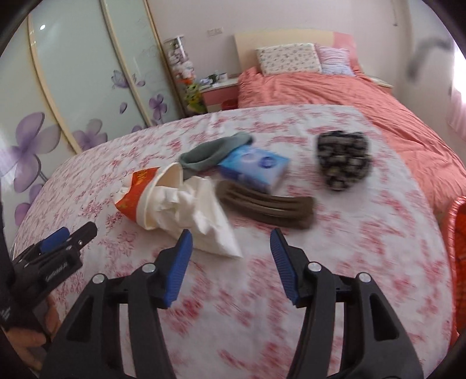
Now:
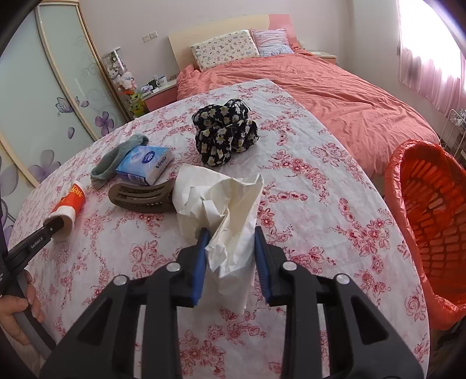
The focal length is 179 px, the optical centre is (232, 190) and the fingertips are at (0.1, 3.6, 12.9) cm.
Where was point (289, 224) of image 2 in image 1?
[394, 255]
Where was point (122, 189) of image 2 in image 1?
[234, 188]
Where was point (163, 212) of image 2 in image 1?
[288, 227]
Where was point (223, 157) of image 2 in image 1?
[347, 184]
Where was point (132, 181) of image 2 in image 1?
[242, 183]
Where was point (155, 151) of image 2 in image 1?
[275, 158]
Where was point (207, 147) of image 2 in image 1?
[337, 172]
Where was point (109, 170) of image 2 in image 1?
[207, 163]
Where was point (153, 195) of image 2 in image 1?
[282, 207]
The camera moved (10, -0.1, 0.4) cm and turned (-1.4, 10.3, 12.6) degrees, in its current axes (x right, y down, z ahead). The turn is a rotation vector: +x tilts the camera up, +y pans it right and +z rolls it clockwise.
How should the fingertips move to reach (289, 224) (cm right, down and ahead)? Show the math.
Same point in image 1: (394, 255)
Lens distortion: too large to triangulate
Depth by eye ≈ 13.7 cm
Right of the camera ≈ 4.7 cm
Down from the camera ≈ 2.7 cm
Offset = (right, down, depth) - fingertips = (4.7, 2.7, 13.7) - (0.1, 3.6, 12.9) = (4.6, -0.9, 0.8) cm
Would the fingertips close on that exact spot? maybe
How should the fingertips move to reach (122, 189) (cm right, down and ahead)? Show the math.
Same point in image 1: (234, 188)
Lens distortion: too large to triangulate
Depth by eye ≈ 19.0 cm
Right of the camera ≈ -13.4 cm
Down from the camera ≈ -0.2 cm
Offset = (right, down, depth) - fingertips = (-13.4, -0.2, 19.0) - (0.1, 3.6, 12.9) = (-13.5, -3.8, 6.1) cm
Would the fingertips close on that exact spot? no
